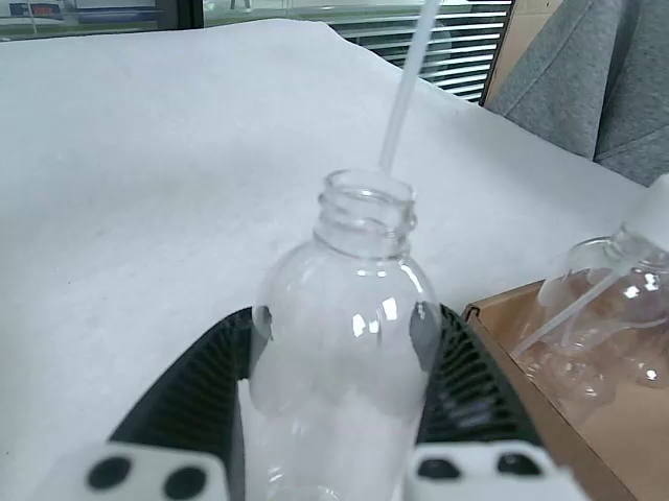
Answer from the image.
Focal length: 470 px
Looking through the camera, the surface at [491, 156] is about 0.438 meters away.
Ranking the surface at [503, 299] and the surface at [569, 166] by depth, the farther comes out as the surface at [569, 166].
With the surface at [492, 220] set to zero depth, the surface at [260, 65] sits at 0.173 meters.
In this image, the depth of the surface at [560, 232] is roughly 0.355 meters.
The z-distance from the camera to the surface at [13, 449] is 0.178 meters.
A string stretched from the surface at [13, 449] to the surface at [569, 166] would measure 0.453 meters.
